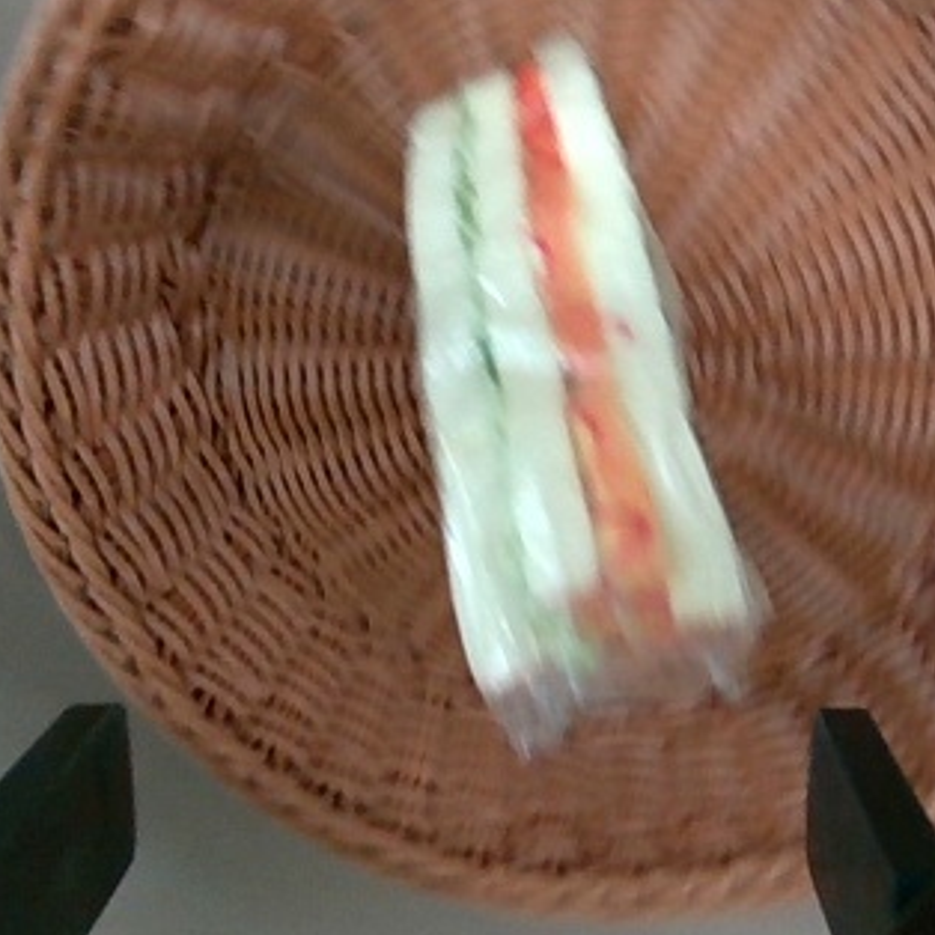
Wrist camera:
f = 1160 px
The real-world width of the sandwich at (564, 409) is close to 51 millimeters.
